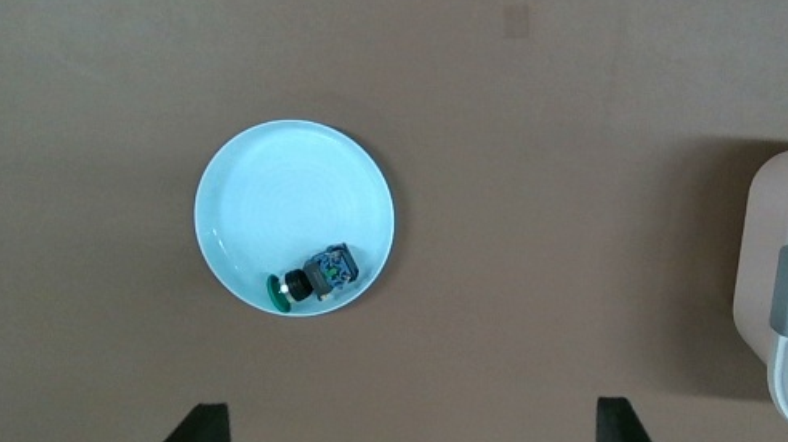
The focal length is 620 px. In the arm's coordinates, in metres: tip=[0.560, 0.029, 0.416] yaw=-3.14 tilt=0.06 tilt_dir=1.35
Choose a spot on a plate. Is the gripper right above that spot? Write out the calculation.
Plate: pixel (285, 189)
Where the gripper would land: (451, 180)
Error right in the picture ≈ -0.156 m
Error up in the picture ≈ -0.006 m
Picture right, in the arm's axes = (cos(yaw), sin(yaw)) = (cos(-3.14), sin(-3.14)) = (-1.000, -0.002)
Picture up, in the arm's axes = (-sin(yaw), cos(yaw)) = (0.002, -1.000)
Move = error right × picture right + error up × picture up = -0.156 × (-1.000, -0.002) + (-0.006) × (0.002, -1.000) = (0.156, 0.006) m
Target = tip + move = (0.560, 0.029) + (0.156, 0.006) = (0.716, 0.035) m
Length of the move = √(0.156² + 0.006²) = 0.156 m
Lined up (within 0.02 m)? 0.156 ≥ 0.02, so no
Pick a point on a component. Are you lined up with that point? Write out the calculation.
Component: pixel (314, 277)
Where the gripper would land: (451, 180)
Error right in the picture ≈ -0.126 m
Error up in the picture ≈ -0.083 m
Picture right, in the arm's axes = (cos(yaw), sin(yaw)) = (cos(-3.14), sin(-3.14)) = (-1.000, -0.002)
Picture up, in the arm's axes = (-sin(yaw), cos(yaw)) = (0.002, -1.000)
Move = error right × picture right + error up × picture up = -0.126 × (-1.000, -0.002) + (-0.083) × (0.002, -1.000) = (0.126, 0.083) m
Target = tip + move = (0.560, 0.029) + (0.126, 0.083) = (0.686, 0.112) m
Length of the move = √(0.126² + 0.083²) = 0.151 m
Lined up (within 0.02 m)? 0.151 ≥ 0.02, so no
